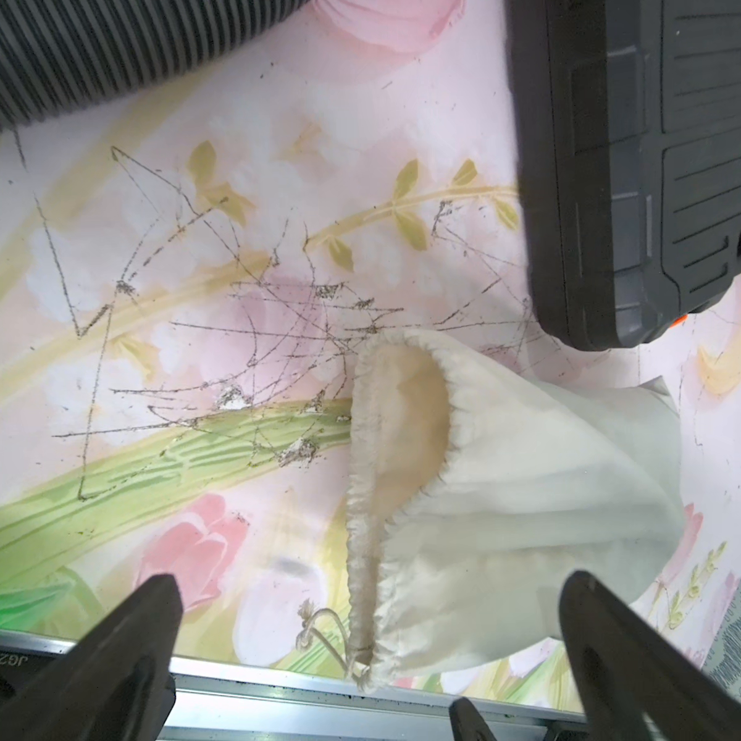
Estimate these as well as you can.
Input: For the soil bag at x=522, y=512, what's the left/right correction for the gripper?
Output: right by 7.2 cm
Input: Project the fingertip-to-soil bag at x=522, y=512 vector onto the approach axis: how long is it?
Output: 8.3 cm
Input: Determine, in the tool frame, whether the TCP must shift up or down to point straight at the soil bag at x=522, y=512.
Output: down
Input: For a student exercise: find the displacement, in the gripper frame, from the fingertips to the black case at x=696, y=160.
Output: right by 19.5 cm, up by 7.6 cm, forward by 20.9 cm
